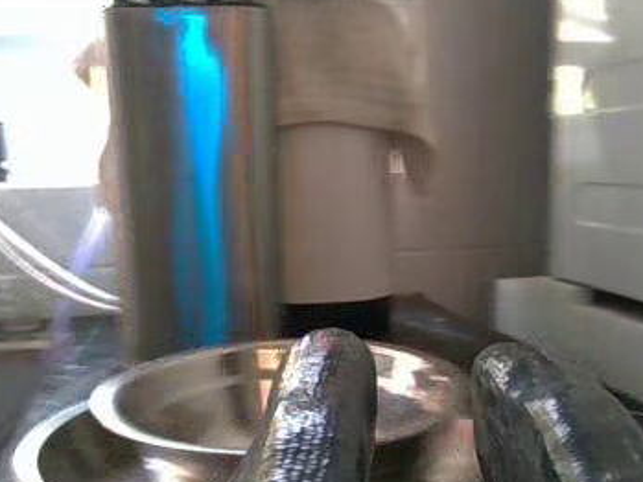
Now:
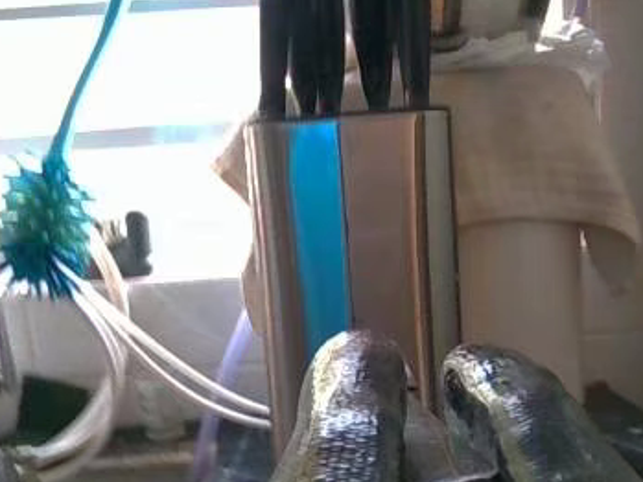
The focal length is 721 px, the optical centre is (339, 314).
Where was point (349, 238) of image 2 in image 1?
[178, 112]
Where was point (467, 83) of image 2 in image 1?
[291, 3]
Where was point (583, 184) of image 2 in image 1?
[390, 97]
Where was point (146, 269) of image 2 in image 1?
[5, 174]
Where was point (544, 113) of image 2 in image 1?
[359, 34]
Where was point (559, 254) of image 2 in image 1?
[370, 159]
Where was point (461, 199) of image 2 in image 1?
[286, 102]
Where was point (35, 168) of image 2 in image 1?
out of view
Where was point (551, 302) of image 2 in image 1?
[366, 200]
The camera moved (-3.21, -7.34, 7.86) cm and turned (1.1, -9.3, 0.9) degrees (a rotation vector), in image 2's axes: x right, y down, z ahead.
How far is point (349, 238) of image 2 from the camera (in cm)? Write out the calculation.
Match in image 1: (178, 112)
Lens distortion: small
Without the rotation = (178, 112) rotated by (-1.1, 9.3, -0.9) degrees = (295, 133)
Disparity in y = 133 - 238 = -105 px
Pixels from centre = 133 - 314 = -181 px
Depth = (focal length * move down - pixels from centre * move ahead) / disparity = (721 * (-7.34) - (-181) * 7.86) / (-105) = (-5292.14 - (-1422.66)) / (-105) = -3869.48 / (-105) = 36.9 cm
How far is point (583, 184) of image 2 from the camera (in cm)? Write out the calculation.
Match in image 1: (390, 97)
Lens distortion: small
Without the rotation = (390, 97) rotated by (-1.1, 9.3, -0.9) degrees = (506, 105)
Disparity in y = 105 - 184 = -79 px
Pixels from centre = 105 - 314 = -209 px
Depth = (focal length * move down - pixels from centre * move ahead) / disparity = (721 * (-7.34) - (-209) * 7.86) / (-79) = (-5292.14 - (-1642.74)) / (-79) = -3649.4 / (-79) = 46.2 cm
